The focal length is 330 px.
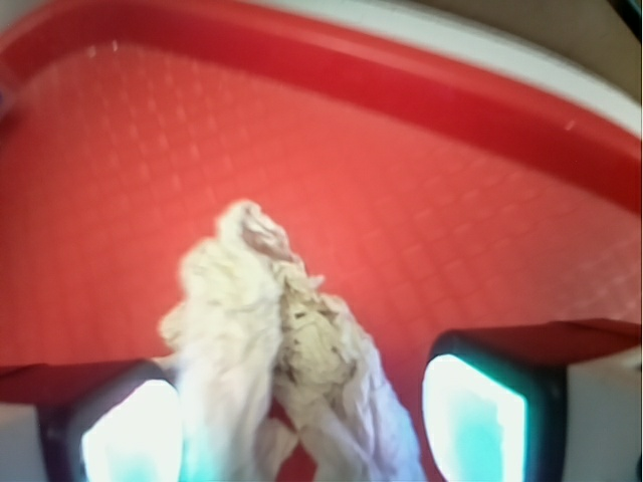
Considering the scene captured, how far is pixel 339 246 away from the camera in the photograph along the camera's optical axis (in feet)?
0.334

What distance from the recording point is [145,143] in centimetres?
10.8

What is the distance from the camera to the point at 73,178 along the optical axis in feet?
0.342

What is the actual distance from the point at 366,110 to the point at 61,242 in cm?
10.8

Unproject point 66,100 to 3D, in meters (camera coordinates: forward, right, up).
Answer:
(0.111, -0.085, 0.052)

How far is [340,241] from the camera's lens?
0.102m

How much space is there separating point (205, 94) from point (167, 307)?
73 mm

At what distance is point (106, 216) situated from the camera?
0.333 ft

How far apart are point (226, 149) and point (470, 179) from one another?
3.23 inches

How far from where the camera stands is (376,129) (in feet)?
0.369

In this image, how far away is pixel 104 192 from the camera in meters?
0.103

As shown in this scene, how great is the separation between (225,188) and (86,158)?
0.159 feet

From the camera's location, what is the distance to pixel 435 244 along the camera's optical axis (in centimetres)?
10.3

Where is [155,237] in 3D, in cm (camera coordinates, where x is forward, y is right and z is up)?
(10.0, -4.6, 0.3)
